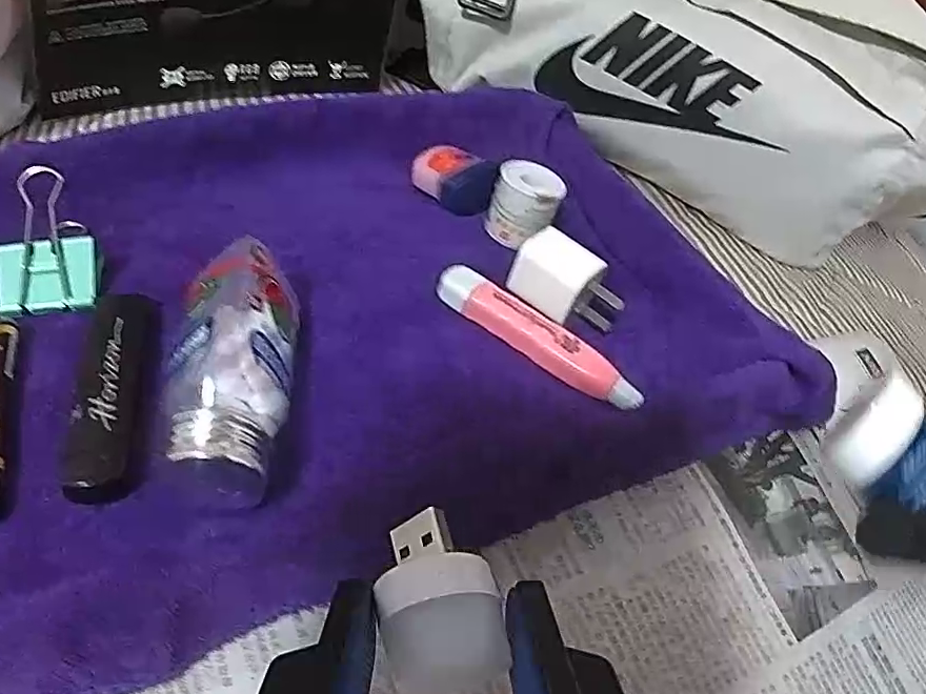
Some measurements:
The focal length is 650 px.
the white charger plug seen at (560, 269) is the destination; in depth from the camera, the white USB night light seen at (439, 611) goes farther
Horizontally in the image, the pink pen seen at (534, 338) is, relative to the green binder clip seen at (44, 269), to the right.
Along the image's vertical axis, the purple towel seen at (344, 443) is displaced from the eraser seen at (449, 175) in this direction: down.
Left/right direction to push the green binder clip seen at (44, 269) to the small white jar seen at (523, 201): right.
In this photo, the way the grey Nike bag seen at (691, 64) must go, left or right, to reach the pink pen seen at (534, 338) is left.
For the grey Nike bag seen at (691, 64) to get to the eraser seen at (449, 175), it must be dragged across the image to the left.
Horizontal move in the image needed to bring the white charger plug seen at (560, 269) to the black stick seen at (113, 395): left.
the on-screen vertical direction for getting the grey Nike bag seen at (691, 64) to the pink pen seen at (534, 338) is down
